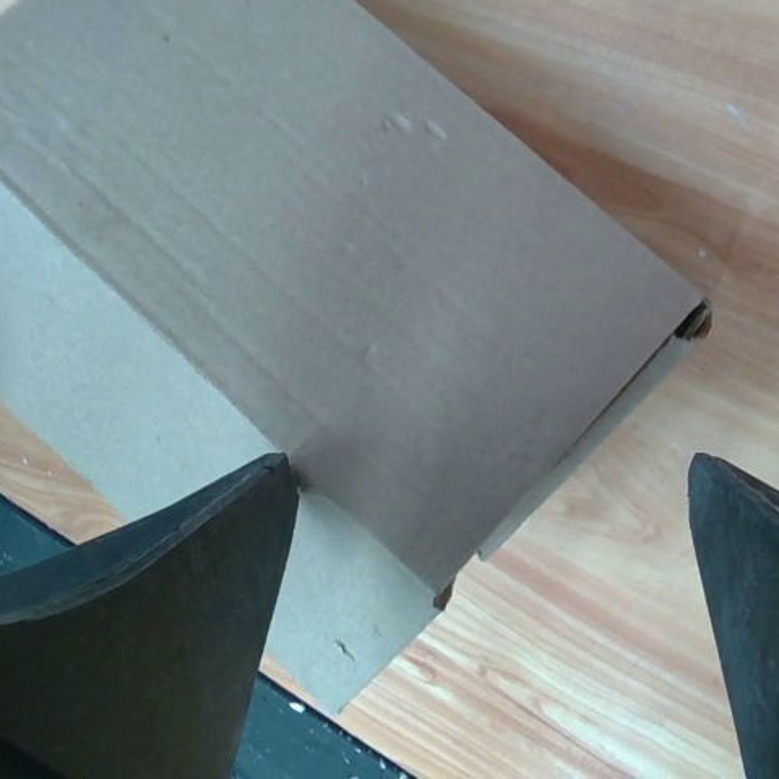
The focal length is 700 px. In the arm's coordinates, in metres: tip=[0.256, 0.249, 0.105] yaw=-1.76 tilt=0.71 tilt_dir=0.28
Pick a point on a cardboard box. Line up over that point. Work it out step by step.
Cardboard box: pixel (208, 223)
Going straight down, the gripper lands at: (465, 468)
Offset right in the picture: about -0.062 m
Offset up in the picture: about 0.052 m
Picture right, in the arm's axes = (cos(yaw), sin(yaw)) = (cos(-1.76), sin(-1.76)) = (-0.188, -0.982)
Picture up, in the arm's axes = (-sin(yaw), cos(yaw)) = (0.982, -0.188)
Move = offset right * picture right + offset up * picture up = -0.062 * (-0.188, -0.982) + 0.052 * (0.982, -0.188) = (0.063, 0.051) m
New position = tip + move = (0.256, 0.249) + (0.063, 0.051) = (0.319, 0.300) m
Length of the move = sqrt(0.063^2 + 0.051^2) = 0.081 m
Lined up to begin with (within 0.02 m)? 0.081 >= 0.02, so no
